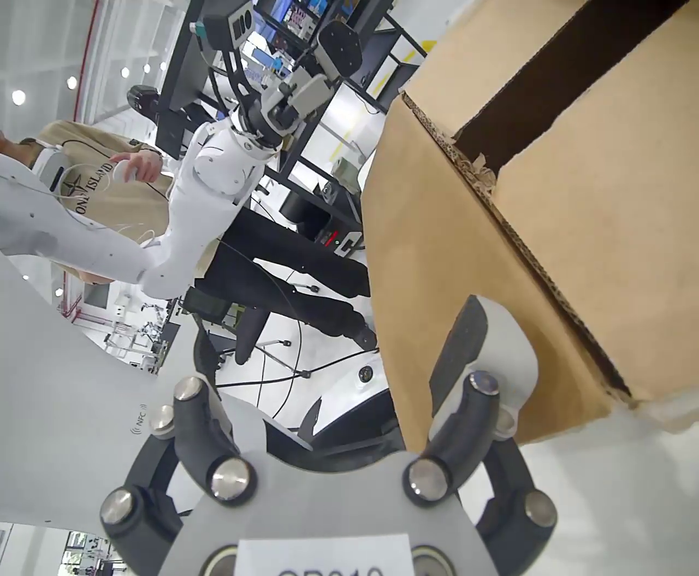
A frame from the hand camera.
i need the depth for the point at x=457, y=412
70 millimetres
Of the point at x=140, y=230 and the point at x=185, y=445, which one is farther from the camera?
the point at x=140, y=230
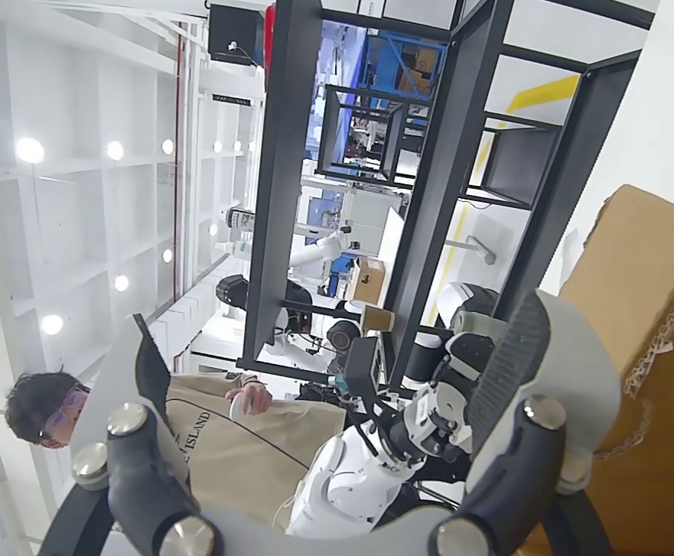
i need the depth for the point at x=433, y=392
394 millimetres
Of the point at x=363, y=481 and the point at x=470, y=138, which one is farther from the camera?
the point at x=470, y=138
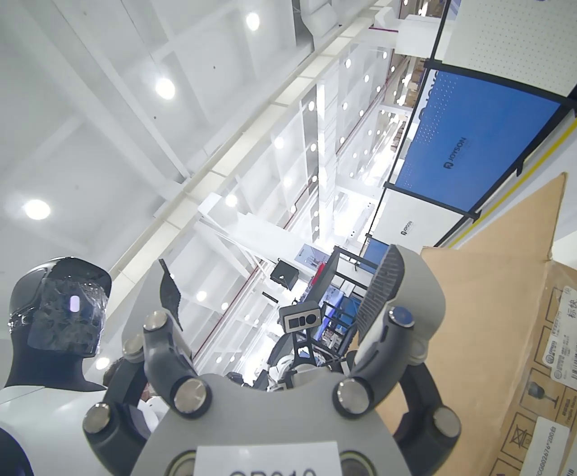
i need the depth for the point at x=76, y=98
3147 millimetres
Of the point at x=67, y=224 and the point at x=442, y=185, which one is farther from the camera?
the point at x=67, y=224
